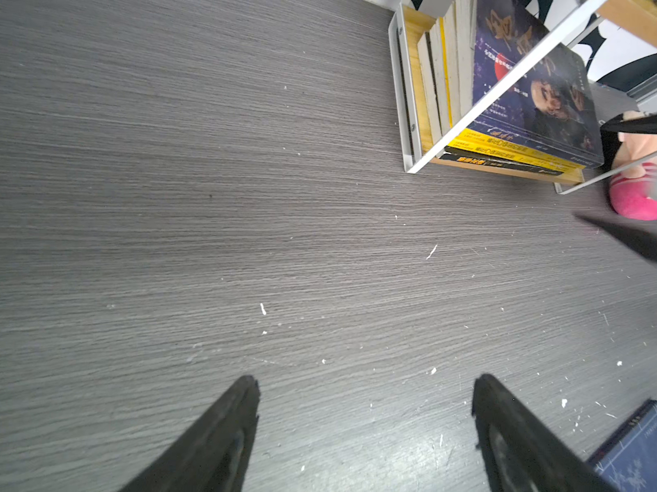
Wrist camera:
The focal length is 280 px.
Question: If you measured straight from the point at (401,298) to the point at (307,472) with a ruler, what would you get? Round it.
Answer: 15cm

Question: If you measured straight from the point at (354,349) to the point at (508,302) with a ruler, what would you get? Round it.
Answer: 21cm

Question: If you measured straight from the point at (90,445) to the point at (379,106) with a ruler, what would you get? Round it.
Answer: 37cm

